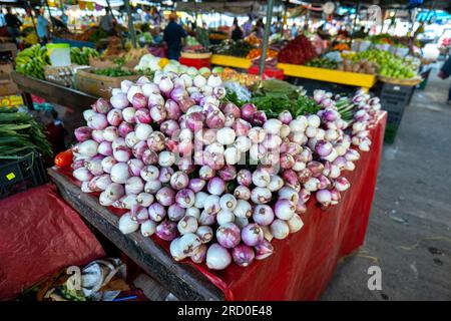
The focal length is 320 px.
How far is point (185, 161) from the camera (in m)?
1.210
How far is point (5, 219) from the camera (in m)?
1.448
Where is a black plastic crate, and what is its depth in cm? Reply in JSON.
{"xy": [394, 92], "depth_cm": 394.9}
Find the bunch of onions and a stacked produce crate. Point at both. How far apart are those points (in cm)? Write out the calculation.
Bunch of onions: at (205, 172), depth: about 118.4 cm
Stacked produce crate: at (394, 105), depth: about 397.7 cm
Difference in the image plane: about 230.2 cm
Depth difference = 397.7 - 118.4 = 279.3 cm
Distance = sqrt(difference in the image plane^2 + depth difference^2) = sqrt(230.2^2 + 279.3^2) = 361.9 cm
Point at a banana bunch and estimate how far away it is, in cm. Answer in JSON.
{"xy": [33, 61], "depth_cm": 292.7}
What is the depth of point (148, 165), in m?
1.222
